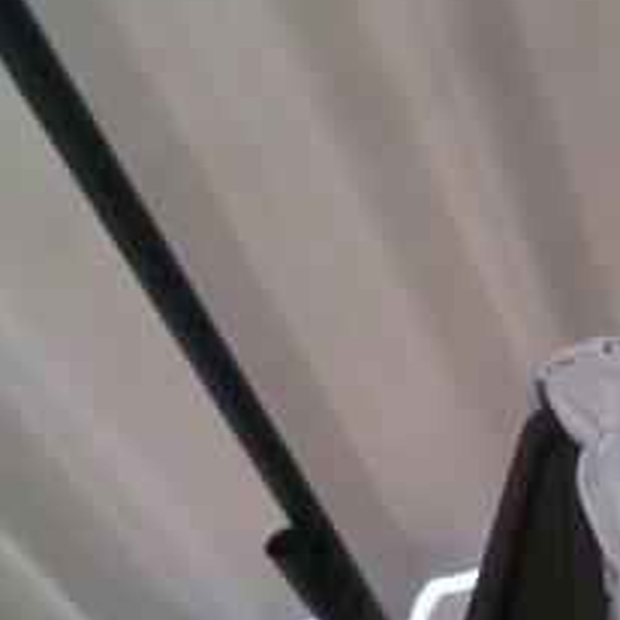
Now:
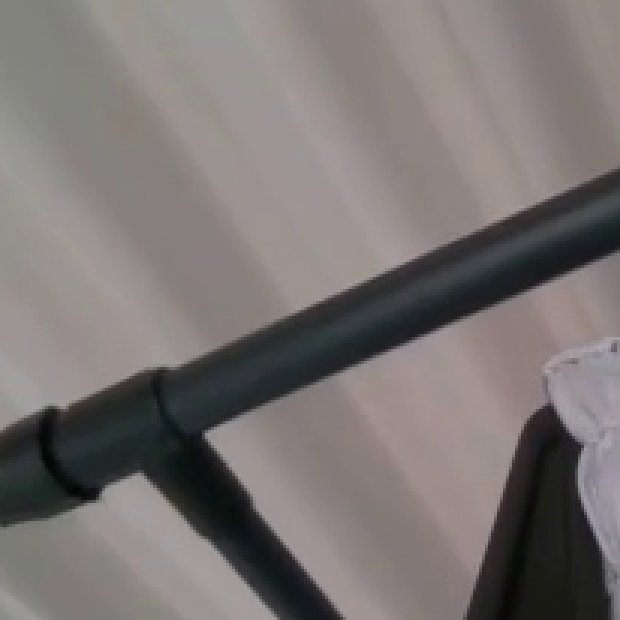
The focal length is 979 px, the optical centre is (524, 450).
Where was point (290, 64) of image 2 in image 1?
out of view
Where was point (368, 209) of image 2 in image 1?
out of view
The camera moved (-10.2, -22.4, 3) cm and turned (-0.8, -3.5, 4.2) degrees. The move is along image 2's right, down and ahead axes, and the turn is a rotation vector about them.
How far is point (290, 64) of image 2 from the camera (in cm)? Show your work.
Same point in image 1: out of view, so can't triangulate
Estimated depth: about 88.7 cm
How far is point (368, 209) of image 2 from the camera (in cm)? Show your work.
Same point in image 1: out of view, so can't triangulate
Estimated depth: about 100.0 cm
